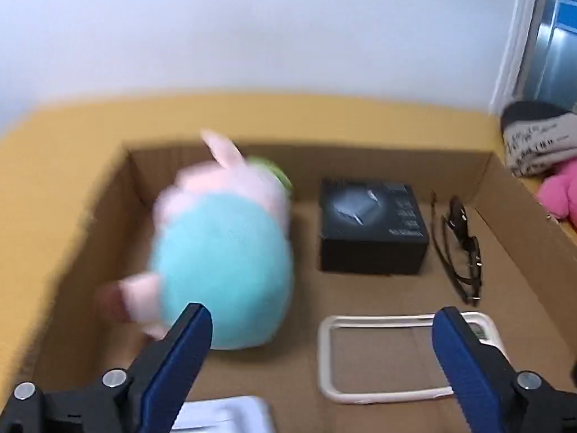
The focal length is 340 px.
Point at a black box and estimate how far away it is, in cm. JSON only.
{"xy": [373, 224], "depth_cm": 31.3}
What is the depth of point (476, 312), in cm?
29.0
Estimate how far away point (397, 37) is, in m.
0.77
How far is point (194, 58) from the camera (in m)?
0.71
